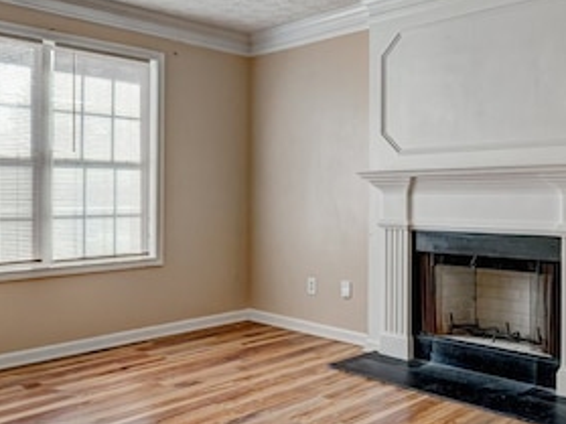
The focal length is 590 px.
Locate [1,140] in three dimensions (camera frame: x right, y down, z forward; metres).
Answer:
(-1.83, -0.46, 3.88)

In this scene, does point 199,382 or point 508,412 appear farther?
point 199,382

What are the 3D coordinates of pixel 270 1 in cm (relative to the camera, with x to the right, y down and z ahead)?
(-9, -151, 424)

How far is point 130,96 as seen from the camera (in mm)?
4590

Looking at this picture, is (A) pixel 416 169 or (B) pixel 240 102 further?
(B) pixel 240 102

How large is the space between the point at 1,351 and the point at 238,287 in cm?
202

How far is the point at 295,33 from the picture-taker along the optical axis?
4856 mm

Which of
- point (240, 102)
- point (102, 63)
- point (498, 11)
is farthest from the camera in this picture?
point (240, 102)

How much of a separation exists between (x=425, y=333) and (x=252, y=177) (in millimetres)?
2129

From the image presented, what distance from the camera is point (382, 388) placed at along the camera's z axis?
11.3ft

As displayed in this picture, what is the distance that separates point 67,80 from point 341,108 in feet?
6.60

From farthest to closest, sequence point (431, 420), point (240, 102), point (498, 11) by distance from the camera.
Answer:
point (240, 102) > point (498, 11) > point (431, 420)

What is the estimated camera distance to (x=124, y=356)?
4.16 metres

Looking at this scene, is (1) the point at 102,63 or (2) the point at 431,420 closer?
(2) the point at 431,420

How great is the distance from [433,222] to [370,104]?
3.22ft

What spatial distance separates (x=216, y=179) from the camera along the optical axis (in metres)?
5.07

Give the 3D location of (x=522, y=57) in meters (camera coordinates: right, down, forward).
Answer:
(1.40, -0.90, 3.46)

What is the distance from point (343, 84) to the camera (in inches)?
179

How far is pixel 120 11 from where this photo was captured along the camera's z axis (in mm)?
4390

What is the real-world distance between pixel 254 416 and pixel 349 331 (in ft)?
5.43

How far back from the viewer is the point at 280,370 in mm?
3813

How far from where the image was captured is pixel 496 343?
12.1 feet

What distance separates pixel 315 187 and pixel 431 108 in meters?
1.24
